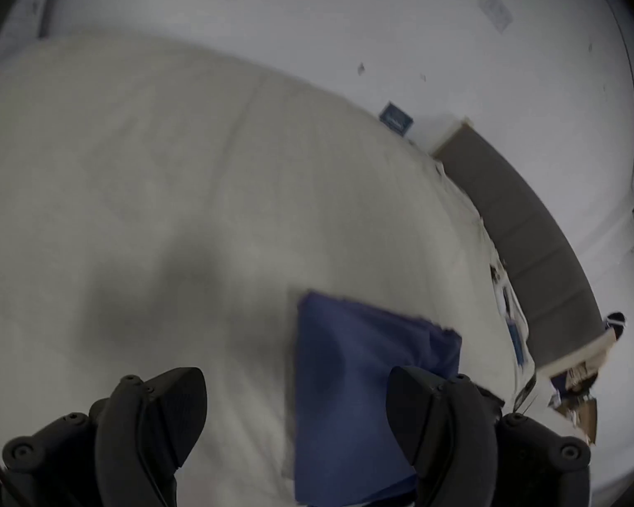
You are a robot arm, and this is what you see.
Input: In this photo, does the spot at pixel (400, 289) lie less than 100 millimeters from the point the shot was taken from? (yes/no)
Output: No
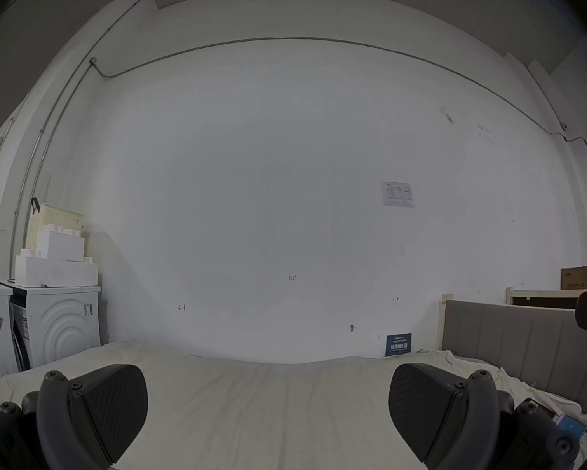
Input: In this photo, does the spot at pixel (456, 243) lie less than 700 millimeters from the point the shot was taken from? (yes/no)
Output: No
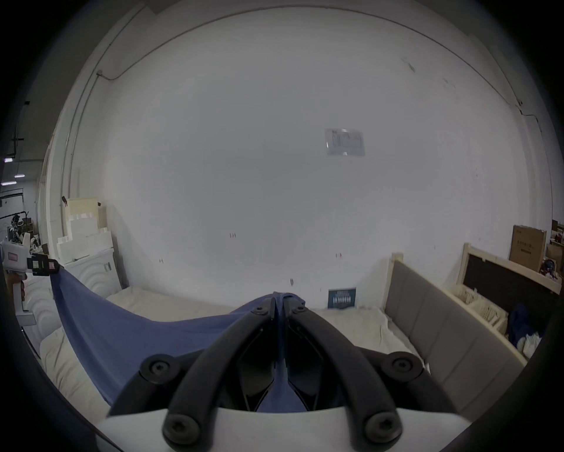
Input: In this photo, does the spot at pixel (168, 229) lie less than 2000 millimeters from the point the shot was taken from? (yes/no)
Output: Yes
